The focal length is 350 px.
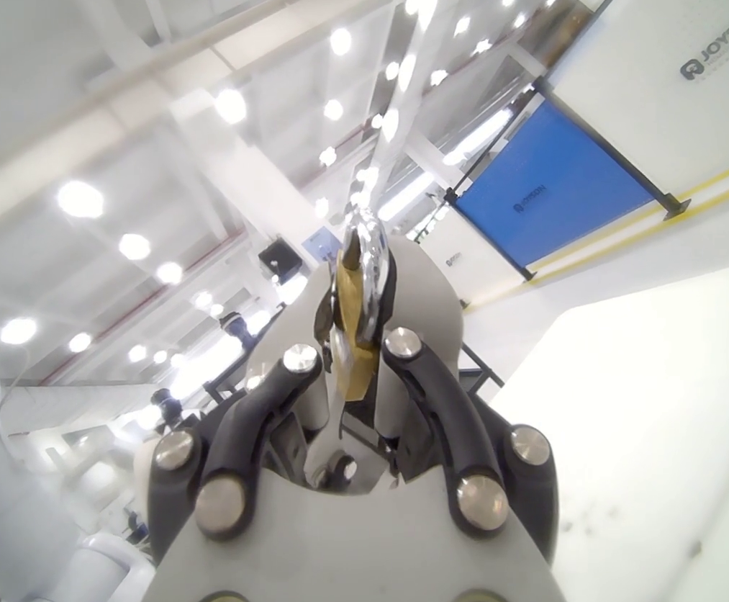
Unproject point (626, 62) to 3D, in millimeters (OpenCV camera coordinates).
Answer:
(1392, -1256, 1652)

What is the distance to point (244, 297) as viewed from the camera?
6663 millimetres

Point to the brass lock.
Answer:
[356, 336]

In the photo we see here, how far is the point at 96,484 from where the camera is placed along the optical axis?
17.322 feet

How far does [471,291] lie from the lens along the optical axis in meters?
4.460

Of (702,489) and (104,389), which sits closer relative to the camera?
(702,489)

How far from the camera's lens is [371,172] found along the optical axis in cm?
607.1

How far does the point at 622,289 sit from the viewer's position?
1893mm

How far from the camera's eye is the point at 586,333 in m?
0.571

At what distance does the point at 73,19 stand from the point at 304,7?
192.1 centimetres

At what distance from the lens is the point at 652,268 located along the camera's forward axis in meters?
1.787

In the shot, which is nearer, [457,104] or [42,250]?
[42,250]

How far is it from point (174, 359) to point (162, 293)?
1822 millimetres

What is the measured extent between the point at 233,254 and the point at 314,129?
246.2 cm

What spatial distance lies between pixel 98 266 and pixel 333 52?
12.690 feet

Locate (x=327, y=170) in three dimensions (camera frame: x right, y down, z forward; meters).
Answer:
(-0.649, -2.180, 5.637)

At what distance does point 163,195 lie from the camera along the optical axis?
12.737 feet

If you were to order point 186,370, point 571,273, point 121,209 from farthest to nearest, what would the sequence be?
point 186,370 > point 121,209 > point 571,273
